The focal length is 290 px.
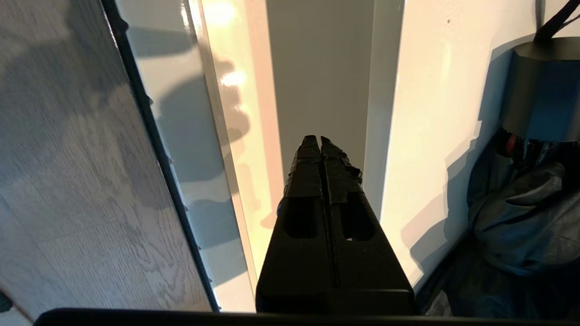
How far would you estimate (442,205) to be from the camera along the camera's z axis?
18.4 cm

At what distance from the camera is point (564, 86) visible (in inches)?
4.93

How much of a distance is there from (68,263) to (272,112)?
547 mm

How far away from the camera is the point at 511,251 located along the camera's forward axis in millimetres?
161

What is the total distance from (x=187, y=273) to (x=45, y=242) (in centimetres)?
27.6

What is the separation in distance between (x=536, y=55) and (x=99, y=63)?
1.635 ft

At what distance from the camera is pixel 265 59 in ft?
0.729

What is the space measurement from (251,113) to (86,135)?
14.47 inches

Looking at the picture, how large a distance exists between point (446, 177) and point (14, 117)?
54.6 cm

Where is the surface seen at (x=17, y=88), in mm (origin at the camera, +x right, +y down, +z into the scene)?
(-378, -105, 399)

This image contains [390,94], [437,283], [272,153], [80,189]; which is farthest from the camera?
[80,189]

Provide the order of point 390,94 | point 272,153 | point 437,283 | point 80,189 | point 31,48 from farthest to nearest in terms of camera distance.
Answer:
point 80,189 → point 31,48 → point 272,153 → point 437,283 → point 390,94

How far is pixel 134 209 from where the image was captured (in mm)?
548

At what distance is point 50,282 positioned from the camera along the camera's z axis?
1.774 feet

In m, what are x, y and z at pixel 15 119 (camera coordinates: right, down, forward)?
(-0.394, -0.065, 0.413)

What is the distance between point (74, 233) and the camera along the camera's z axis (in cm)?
52.0

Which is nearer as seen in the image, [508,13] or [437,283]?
[508,13]

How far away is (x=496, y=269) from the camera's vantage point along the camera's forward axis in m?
0.180

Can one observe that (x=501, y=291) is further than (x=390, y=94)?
Yes

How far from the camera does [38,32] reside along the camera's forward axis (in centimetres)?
38.2

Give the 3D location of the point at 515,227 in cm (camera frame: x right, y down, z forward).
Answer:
(11.6, 3.3, 15.1)

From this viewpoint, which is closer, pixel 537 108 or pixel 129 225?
pixel 537 108

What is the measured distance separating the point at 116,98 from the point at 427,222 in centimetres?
47.0
